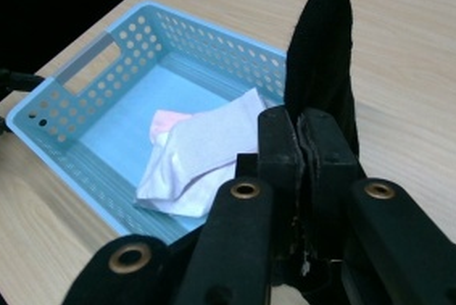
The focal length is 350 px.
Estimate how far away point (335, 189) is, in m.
0.077
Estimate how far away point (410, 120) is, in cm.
36.3
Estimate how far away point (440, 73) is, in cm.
38.8
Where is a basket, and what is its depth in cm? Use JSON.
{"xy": [166, 62], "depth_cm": 47.7}
